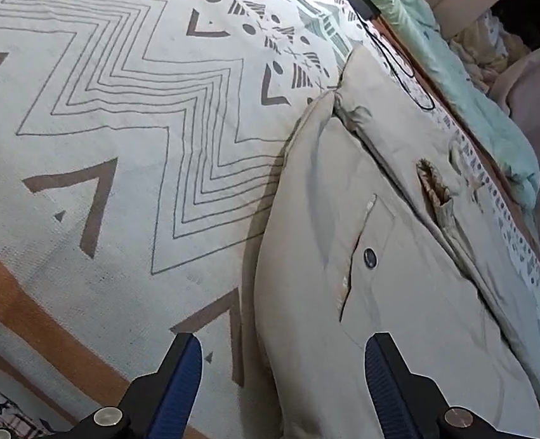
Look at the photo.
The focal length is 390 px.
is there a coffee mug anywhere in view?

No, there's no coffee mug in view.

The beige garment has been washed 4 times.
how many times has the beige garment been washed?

It's been washed 4 times.

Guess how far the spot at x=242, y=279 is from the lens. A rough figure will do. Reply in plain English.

Somewhere near 18 centimetres.

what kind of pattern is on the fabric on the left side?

zigzag lines and angular shapes

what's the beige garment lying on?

It's lying on a patterned cloth.

